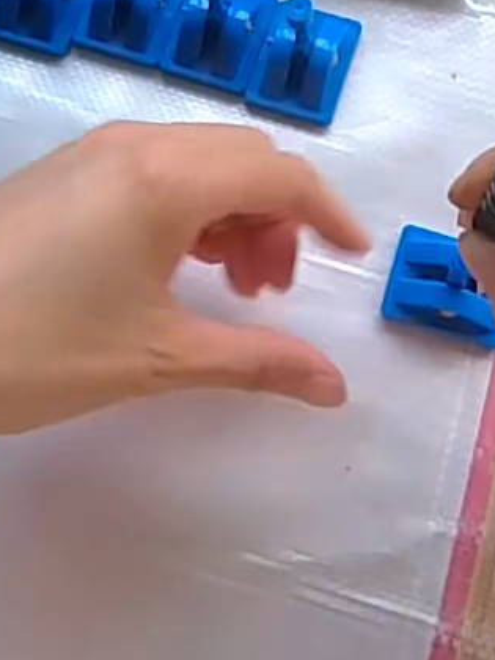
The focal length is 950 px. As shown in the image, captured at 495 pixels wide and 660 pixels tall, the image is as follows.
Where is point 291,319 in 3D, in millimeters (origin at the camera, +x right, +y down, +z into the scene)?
(15, -4, 330)

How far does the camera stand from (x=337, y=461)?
32.7cm

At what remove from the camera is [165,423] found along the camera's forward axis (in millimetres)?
327

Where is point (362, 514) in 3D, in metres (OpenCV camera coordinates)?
(0.038, 0.059, 0.324)

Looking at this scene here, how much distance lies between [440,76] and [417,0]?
34 millimetres

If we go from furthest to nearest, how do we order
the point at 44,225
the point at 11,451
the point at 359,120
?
1. the point at 359,120
2. the point at 11,451
3. the point at 44,225

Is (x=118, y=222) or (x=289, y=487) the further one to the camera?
(x=289, y=487)

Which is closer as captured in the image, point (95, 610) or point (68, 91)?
point (95, 610)

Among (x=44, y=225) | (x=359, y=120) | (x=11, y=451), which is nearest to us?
(x=44, y=225)

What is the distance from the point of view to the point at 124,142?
25.5cm

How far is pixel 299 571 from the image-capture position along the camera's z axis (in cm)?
32.1

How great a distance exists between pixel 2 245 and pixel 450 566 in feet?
0.58

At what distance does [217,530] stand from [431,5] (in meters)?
0.21

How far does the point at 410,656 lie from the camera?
1.033 feet

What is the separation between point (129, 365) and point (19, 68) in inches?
6.36

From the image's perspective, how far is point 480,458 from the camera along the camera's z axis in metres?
0.33

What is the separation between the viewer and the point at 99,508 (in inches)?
12.69

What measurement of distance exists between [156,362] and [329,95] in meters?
0.14

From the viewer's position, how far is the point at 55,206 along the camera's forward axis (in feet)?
0.80

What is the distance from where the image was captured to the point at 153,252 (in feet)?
0.81

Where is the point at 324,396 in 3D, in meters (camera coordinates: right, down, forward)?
(0.022, 0.019, 0.279)

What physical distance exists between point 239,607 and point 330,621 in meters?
0.03

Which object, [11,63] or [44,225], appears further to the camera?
[11,63]
